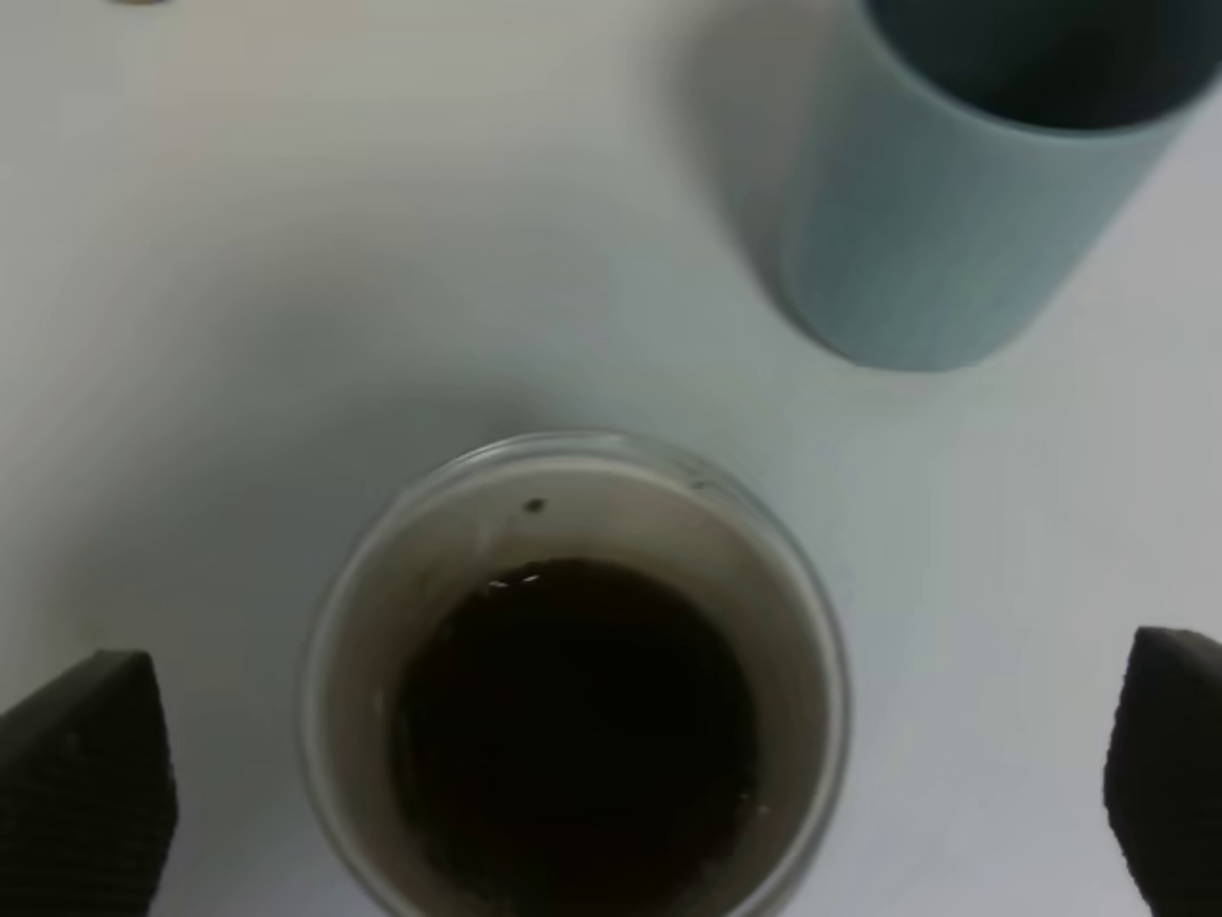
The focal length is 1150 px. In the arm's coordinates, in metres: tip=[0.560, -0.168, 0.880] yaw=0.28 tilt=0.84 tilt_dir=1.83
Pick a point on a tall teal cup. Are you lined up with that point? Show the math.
Tall teal cup: pixel (986, 132)
Going straight down, the gripper lands at: (620, 877)
Gap right in the picture ≈ 0.047 m
Gap up in the picture ≈ 0.085 m
Picture right, in the arm's axes = (cos(yaw), sin(yaw)) = (cos(0.28), sin(0.28)) = (0.961, 0.276)
Picture up, in the arm's axes = (-sin(yaw), cos(yaw)) = (-0.276, 0.961)
Move = gap right × picture right + gap up × picture up = 0.047 × (0.961, 0.276) + 0.085 × (-0.276, 0.961) = (0.022, 0.095) m
Goal = tip + move = (0.560, -0.168) + (0.022, 0.095) = (0.582, -0.073) m
Length of the move = √(0.022² + 0.095²) = 0.098 m
Lined up (within 0.02 m)? 0.098 ≥ 0.02, so no
